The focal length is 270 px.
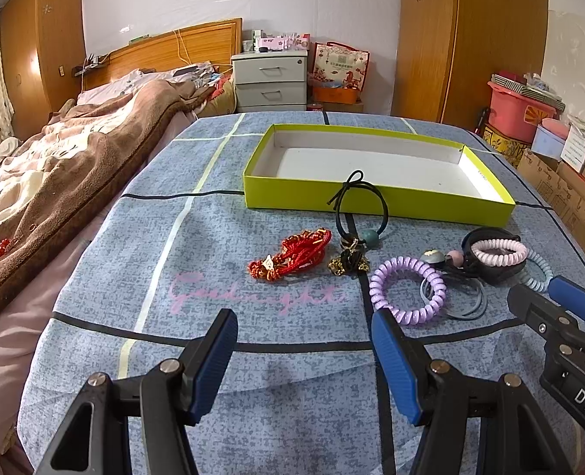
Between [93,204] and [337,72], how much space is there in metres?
1.552

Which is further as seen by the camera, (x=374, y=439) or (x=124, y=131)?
(x=124, y=131)

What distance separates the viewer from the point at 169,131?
69.5 cm

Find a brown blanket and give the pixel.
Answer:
[69,176]

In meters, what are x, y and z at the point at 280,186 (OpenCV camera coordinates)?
(-0.010, -0.044, 0.227)

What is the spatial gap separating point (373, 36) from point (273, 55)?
794 millimetres

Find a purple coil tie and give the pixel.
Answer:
(407, 290)

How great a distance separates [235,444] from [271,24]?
197.8cm

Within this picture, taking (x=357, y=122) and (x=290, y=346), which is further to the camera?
(x=357, y=122)

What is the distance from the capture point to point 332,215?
0.239 metres

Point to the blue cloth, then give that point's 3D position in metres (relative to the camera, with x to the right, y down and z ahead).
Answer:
[221,249], at (-0.058, 0.010, 0.212)

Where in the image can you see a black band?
[496,274]

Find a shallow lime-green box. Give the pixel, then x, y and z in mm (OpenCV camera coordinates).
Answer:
[377,202], at (75, -31, 225)

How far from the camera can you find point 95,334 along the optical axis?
0.144m

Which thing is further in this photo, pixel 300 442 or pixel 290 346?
pixel 290 346

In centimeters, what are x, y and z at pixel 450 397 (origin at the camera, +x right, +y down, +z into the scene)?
(4.5, 4.6, 5.6)

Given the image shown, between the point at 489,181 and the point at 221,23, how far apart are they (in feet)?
5.981

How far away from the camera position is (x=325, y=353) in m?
0.140

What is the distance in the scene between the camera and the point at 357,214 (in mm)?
239

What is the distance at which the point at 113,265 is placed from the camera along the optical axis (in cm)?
19.4

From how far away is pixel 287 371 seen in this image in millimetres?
132

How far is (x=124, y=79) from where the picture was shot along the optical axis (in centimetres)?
136.8

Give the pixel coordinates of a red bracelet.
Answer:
(292, 256)
